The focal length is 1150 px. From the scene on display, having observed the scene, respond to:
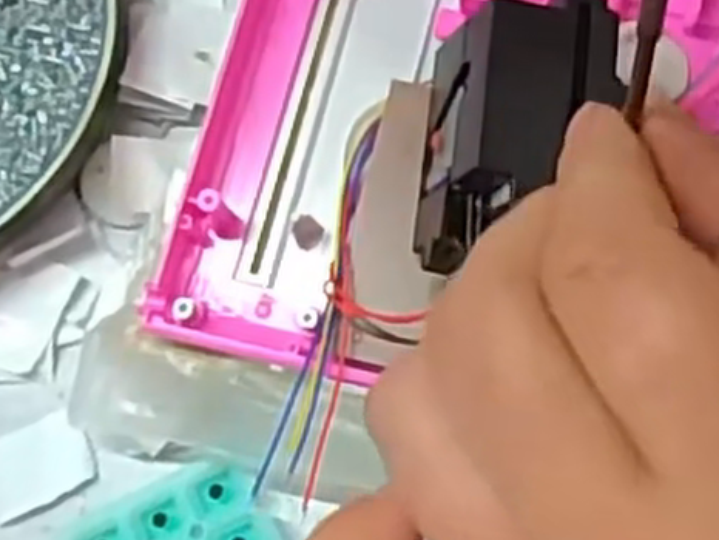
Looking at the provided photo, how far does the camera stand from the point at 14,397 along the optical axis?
312 millimetres

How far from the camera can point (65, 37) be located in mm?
311

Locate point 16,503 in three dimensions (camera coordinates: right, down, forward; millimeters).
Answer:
(-86, 59, 305)

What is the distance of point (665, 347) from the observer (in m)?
0.150

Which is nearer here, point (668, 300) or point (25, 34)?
point (668, 300)

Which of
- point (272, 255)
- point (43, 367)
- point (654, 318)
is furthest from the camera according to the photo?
point (43, 367)

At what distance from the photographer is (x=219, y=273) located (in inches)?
10.98

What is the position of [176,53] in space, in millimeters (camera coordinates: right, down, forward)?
(-50, -60, 321)

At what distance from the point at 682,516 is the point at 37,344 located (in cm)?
20.8

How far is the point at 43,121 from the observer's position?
12.33 inches

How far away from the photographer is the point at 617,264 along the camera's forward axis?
153 millimetres

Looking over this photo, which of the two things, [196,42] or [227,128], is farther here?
[196,42]

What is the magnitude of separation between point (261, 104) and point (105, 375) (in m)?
0.076

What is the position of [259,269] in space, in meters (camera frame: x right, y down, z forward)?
(-0.023, 0.000, 0.279)

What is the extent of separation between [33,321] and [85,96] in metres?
0.061

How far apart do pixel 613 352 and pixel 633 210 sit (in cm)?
2.2

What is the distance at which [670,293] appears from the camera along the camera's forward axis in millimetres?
151

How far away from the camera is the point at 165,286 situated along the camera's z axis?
0.276m

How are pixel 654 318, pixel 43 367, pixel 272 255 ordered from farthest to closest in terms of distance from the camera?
pixel 43 367 → pixel 272 255 → pixel 654 318

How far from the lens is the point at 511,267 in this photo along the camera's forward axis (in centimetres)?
16.5

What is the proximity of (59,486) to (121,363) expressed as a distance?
0.043 metres

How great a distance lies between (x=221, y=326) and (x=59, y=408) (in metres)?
0.064
